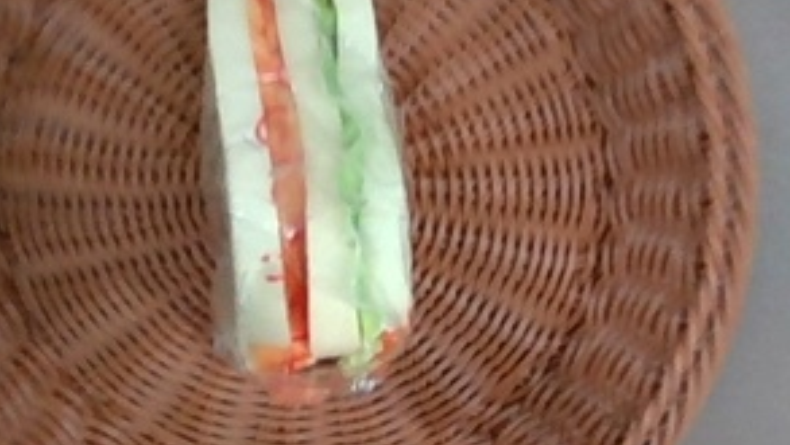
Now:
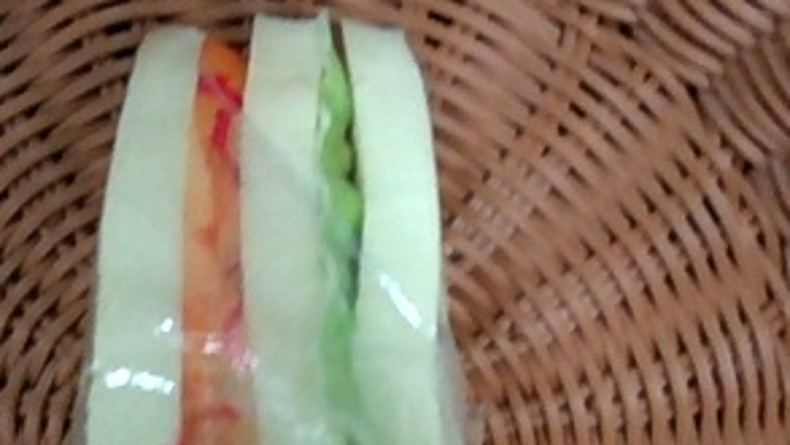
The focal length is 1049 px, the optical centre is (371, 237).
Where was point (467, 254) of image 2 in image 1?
[395, 51]
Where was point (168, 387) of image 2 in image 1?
[254, 95]
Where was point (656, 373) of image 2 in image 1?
[506, 111]
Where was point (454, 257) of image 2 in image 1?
[389, 53]
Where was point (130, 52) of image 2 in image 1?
out of view
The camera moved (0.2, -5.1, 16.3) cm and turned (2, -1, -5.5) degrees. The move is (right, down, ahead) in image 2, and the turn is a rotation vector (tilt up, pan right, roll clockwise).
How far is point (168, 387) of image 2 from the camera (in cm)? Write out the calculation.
Match in image 1: (254, 95)
Lens distortion: small
Corrected for the turn = (254, 95) rotated by (-2, 1, 5.5) degrees = (285, 123)
Disparity in y = 123 − 387 = -264 px
Pixels from centre = 123 − 237 = -114 px
Depth = (focal length × move down − pixels from centre × move ahead) / disparity = (1049 × (-5.1) − (-114) × 16.3) / (-264) = (-5349.9 − (-1858.2)) / (-264) = -3491.7 / (-264) = 13.2 cm
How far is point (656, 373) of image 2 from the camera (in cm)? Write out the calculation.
Match in image 1: (506, 111)
Lens distortion: small
Corrected for the turn = (506, 111) rotated by (-2, 1, 5.5) degrees = (534, 162)
Disparity in y = 162 − 373 = -211 px
Pixels from centre = 162 − 237 = -75 px
Depth = (focal length × move down − pixels from centre × move ahead) / disparity = (1049 × (-5.1) − (-75) × 16.3) / (-211) = (-5349.9 − (-1222.5)) / (-211) = -4127.4 / (-211) = 19.6 cm
